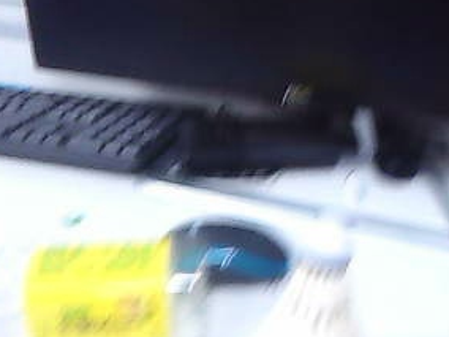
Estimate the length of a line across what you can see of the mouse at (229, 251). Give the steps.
Actual span ≈ 4.5 cm
Endpoints: (229, 220), (229, 283)
Span in the image = 283 - 220 = 63 px
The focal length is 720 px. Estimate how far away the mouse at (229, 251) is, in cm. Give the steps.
Depth = focal length · actual span / span in the image = 720 · 4.5 / 63 = 51.4 cm
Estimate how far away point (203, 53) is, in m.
0.611
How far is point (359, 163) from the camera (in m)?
0.671
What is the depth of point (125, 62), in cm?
64.7
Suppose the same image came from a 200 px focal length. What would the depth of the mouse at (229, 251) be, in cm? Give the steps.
Depth = focal length · actual span / span in the image = 200 · 4.5 / 63 = 14.3 cm
